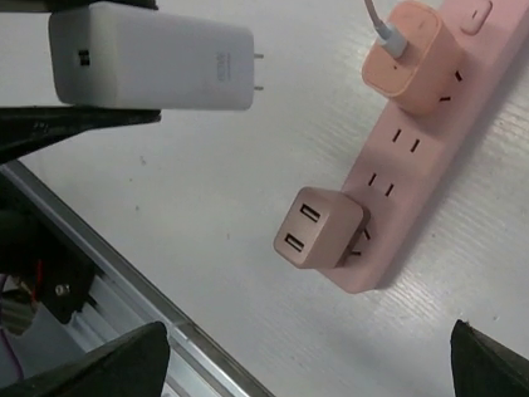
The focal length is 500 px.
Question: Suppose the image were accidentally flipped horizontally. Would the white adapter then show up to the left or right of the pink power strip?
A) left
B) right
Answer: B

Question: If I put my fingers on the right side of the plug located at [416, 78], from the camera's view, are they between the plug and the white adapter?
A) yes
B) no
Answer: B

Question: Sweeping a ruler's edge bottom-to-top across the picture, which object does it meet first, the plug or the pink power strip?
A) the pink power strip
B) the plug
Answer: A

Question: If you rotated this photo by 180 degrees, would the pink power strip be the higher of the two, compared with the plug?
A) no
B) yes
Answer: B

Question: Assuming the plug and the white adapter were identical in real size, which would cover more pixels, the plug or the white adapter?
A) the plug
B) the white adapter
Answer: B

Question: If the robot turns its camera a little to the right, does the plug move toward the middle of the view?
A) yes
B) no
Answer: A

